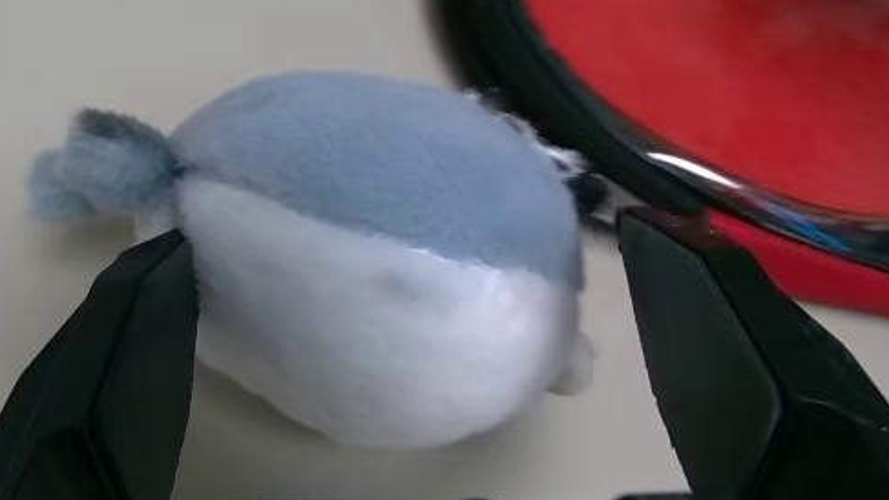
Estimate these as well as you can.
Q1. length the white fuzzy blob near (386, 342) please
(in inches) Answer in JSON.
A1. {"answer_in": 2.3}

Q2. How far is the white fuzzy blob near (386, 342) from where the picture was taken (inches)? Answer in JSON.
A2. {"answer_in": 4.3}

